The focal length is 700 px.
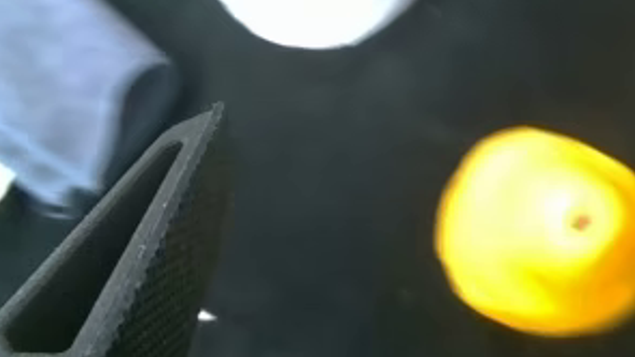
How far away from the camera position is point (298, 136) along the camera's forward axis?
1.007ft

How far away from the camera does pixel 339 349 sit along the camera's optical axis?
28.4 centimetres

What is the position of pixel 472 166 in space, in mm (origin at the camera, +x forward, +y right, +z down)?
(233, 53, -4)

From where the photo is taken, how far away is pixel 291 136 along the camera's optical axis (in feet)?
1.011

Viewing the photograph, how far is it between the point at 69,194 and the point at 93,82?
0.166 ft

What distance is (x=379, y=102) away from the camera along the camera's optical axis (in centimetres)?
29.4

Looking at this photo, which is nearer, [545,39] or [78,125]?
[545,39]

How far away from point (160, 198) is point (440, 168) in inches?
7.40

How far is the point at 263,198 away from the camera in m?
0.309

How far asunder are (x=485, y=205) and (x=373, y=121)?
0.089 m

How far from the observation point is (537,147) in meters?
0.219

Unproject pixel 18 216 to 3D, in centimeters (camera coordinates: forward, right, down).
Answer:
(35.9, -13.9, 1.8)

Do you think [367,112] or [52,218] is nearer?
[367,112]

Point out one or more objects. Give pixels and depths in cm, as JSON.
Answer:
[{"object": "pear", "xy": [554, 231], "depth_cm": 18.6}]

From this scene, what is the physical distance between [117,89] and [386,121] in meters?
0.120

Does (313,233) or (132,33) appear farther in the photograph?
(132,33)

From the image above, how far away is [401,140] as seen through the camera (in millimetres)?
287

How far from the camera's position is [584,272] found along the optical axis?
0.187 meters
